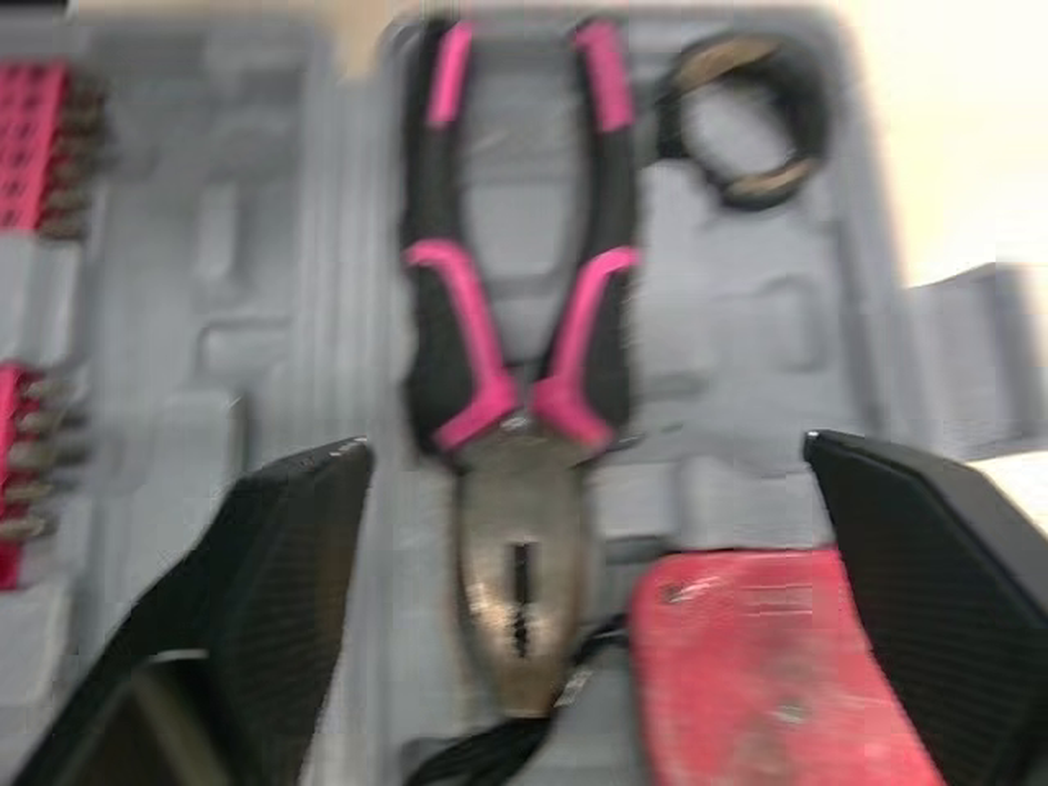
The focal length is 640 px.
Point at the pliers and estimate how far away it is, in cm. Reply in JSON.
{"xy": [518, 451], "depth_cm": 13.3}
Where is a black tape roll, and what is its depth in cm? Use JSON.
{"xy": [776, 64], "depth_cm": 15.9}
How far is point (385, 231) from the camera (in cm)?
14.5
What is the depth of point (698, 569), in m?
0.125
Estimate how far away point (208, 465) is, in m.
0.133
